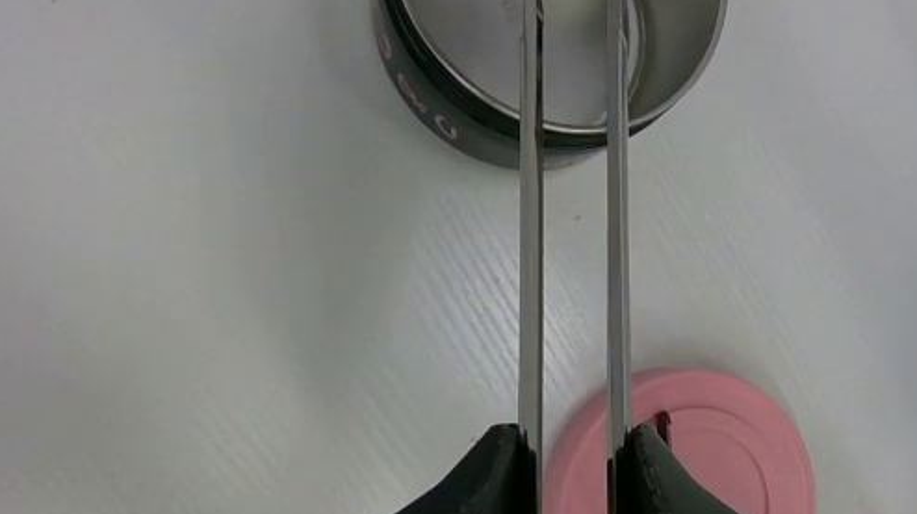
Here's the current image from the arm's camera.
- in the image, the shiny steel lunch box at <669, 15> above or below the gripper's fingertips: above
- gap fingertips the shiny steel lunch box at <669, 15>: 20 cm
